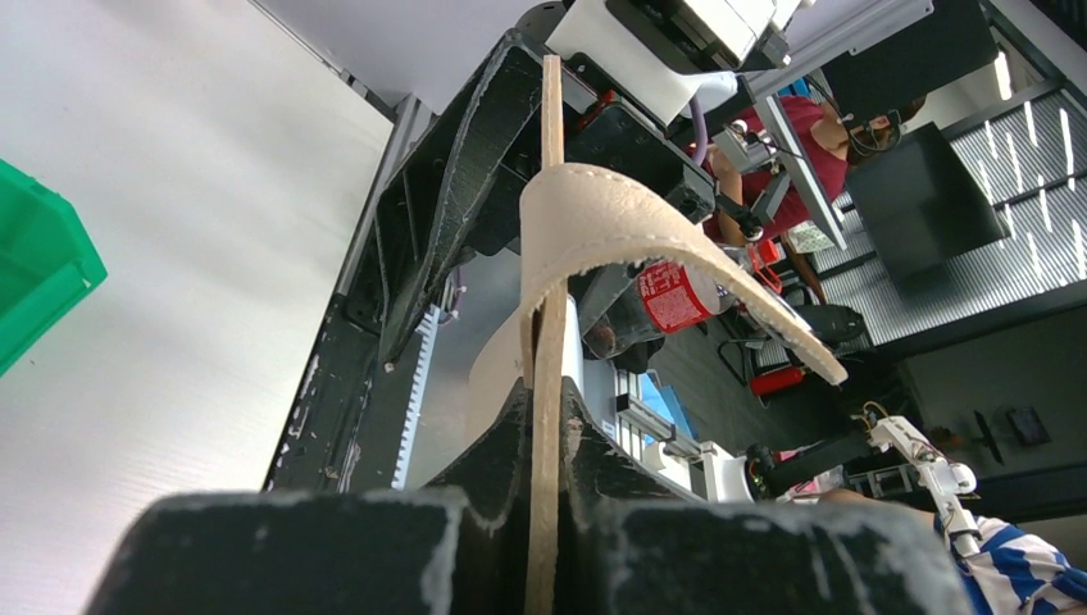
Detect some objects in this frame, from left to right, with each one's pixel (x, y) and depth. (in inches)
green plastic bin: [49, 263]; 14.6 in
red fire extinguisher: [777, 381]; 168.0 in
black monitor: [919, 206]; 161.1 in
black monitor: [954, 41]; 32.0 in

